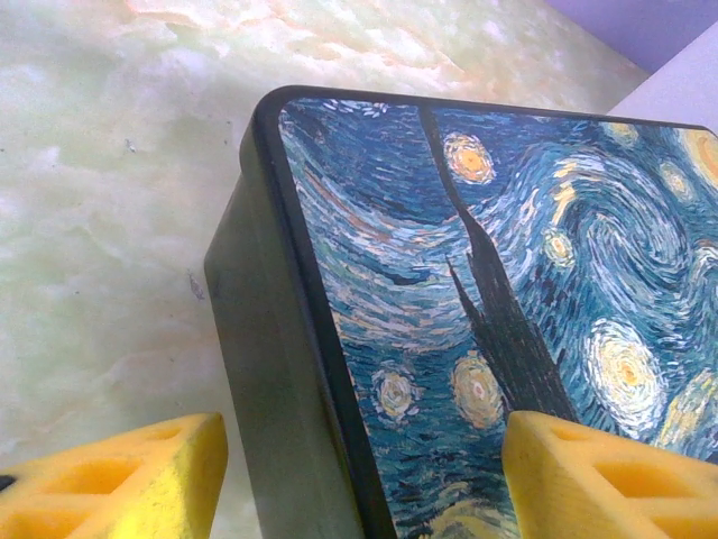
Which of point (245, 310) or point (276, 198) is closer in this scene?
point (276, 198)

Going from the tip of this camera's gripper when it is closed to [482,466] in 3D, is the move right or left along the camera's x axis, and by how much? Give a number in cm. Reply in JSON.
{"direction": "right", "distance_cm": 2.4}

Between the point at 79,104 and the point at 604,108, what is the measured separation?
1.239 ft

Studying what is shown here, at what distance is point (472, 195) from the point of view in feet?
0.386

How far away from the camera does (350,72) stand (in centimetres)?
23.9

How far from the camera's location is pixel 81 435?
5.09 inches

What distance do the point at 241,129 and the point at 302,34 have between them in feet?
0.254

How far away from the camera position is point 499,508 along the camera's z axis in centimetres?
8.7

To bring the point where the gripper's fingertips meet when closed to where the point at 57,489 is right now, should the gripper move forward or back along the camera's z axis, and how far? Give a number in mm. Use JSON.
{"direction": "back", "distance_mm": 31}

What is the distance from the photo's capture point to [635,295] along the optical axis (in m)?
0.134

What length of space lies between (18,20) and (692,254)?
26.7cm

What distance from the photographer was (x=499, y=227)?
0.387 feet

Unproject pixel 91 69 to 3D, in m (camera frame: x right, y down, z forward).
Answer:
(-0.105, -0.079, 0.172)

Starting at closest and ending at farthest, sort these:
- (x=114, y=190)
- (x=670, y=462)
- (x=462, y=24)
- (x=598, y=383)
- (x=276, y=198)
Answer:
1. (x=670, y=462)
2. (x=276, y=198)
3. (x=598, y=383)
4. (x=114, y=190)
5. (x=462, y=24)

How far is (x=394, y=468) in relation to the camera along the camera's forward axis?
81 millimetres

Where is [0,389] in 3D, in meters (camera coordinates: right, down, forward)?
(-0.102, 0.034, 0.125)

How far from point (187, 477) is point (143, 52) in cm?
18.0

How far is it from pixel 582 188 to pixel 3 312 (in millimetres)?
185

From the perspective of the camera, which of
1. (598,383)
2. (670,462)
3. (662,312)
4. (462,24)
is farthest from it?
(462,24)

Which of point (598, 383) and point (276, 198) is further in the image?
point (598, 383)

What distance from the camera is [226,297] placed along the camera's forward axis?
0.140m

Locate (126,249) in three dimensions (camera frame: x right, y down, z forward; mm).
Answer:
(-82, -7, 154)

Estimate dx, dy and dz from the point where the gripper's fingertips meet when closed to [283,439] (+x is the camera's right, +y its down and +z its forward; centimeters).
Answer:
(-2.0, 1.3, 1.5)

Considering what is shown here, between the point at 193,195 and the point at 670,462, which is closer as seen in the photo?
the point at 670,462

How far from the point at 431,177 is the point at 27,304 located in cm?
12.8

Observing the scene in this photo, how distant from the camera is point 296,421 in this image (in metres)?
0.101

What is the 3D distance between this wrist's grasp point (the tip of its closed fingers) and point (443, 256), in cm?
3.9
